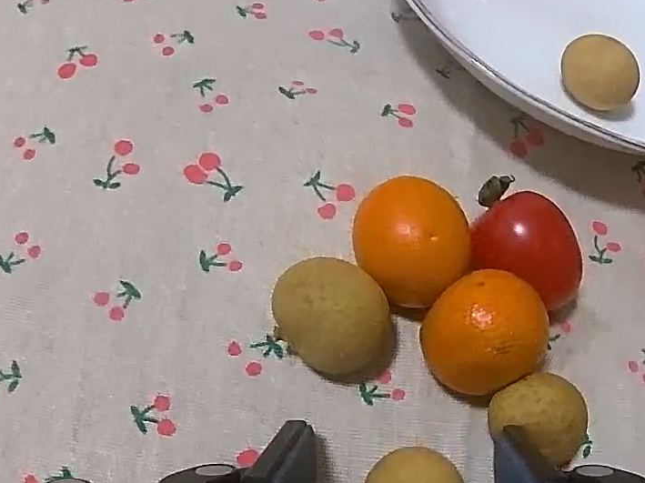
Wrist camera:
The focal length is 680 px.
The cloth at pixel (1, 255) stays where it is. Does the small tan fruit at pixel (329, 307) need to be moved left or right to reach it? Answer: left
Does the small tan fruit at pixel (329, 307) have a width above 60 mm? Answer: nope
